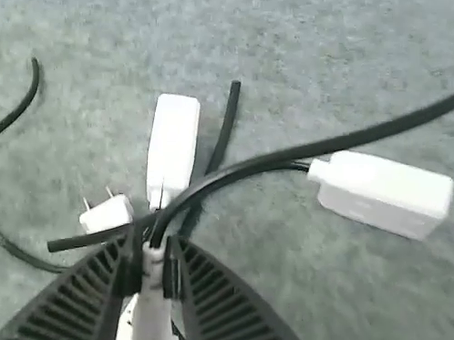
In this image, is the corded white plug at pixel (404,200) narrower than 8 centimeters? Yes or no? yes
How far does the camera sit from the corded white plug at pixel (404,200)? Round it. ~17 centimeters
